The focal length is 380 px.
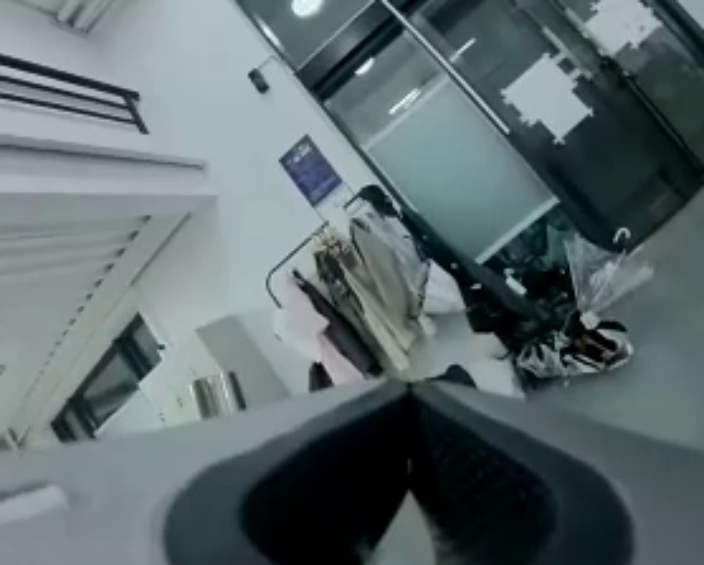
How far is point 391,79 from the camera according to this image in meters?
2.66

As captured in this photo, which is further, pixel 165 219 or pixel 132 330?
pixel 132 330

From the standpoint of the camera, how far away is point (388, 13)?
244.9 centimetres

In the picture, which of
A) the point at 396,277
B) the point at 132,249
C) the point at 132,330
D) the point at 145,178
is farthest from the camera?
the point at 132,330

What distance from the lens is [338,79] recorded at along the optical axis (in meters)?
2.77

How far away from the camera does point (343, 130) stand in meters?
2.81

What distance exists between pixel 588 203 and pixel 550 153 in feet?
1.51

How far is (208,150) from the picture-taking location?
291.1 centimetres

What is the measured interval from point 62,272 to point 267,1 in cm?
290.3

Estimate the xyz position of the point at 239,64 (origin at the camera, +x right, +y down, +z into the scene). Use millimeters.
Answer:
(-951, -1672, 2701)

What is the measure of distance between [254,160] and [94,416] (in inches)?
169.41

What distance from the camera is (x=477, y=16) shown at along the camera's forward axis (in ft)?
7.52

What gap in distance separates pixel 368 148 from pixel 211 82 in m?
1.42

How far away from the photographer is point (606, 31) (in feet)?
6.48

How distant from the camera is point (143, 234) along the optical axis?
3183mm

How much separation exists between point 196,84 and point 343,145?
4.699ft

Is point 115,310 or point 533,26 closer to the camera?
point 533,26

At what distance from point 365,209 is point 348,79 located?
1.30m

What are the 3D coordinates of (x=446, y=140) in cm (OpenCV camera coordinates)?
(68.8, -103.3, 260.7)

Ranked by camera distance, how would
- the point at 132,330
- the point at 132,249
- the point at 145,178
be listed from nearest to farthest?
1. the point at 145,178
2. the point at 132,249
3. the point at 132,330

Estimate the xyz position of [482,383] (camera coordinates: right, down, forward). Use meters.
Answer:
(0.697, 0.576, 2.048)

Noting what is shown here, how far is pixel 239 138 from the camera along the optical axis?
2.80 metres

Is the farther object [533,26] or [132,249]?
[132,249]
